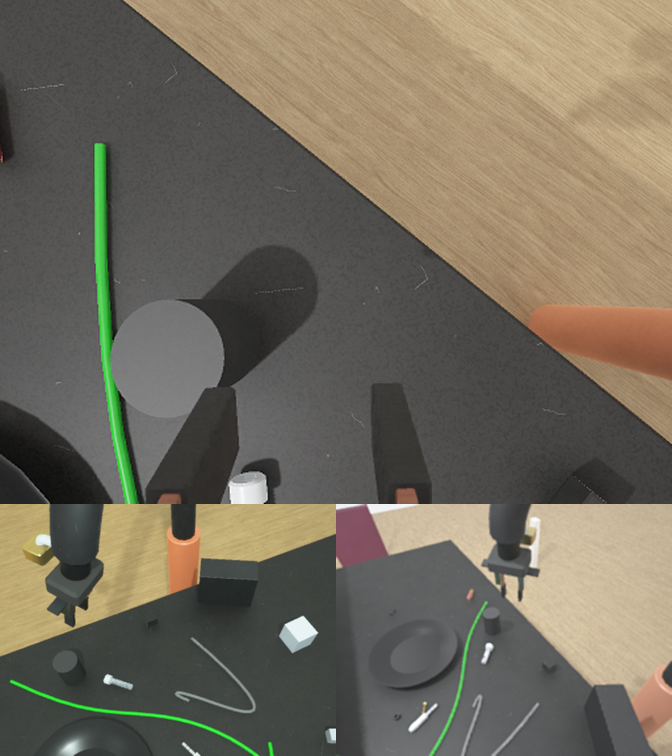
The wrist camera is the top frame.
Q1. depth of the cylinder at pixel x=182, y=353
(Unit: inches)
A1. The cylinder at pixel x=182, y=353 sits about 7.9 in away.

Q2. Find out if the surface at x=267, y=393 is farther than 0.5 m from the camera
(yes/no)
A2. no

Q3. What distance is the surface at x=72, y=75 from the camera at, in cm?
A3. That's 28.8 cm.

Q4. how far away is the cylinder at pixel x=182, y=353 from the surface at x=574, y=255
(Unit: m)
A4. 1.012 m

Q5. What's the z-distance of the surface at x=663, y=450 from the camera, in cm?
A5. Estimated at 25.0 cm.

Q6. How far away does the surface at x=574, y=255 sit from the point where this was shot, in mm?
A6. I'd say 1039 mm.

